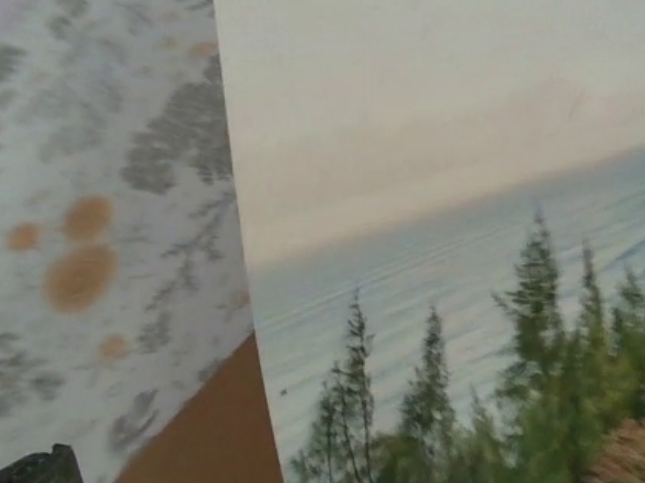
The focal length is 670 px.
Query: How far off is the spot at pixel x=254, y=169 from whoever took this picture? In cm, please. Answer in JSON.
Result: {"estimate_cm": 14.0}
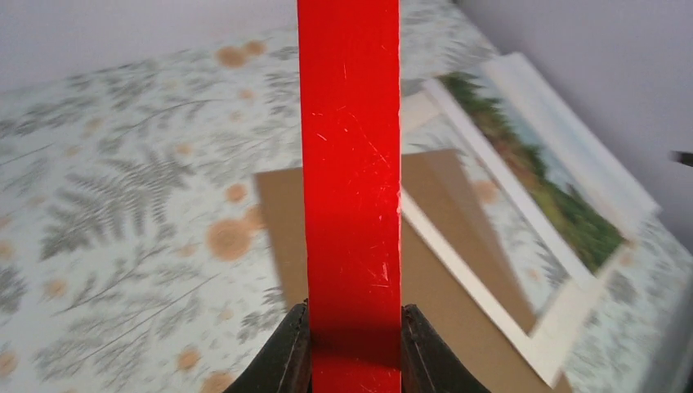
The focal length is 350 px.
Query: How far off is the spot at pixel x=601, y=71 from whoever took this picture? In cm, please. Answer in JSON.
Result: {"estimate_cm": 64.3}
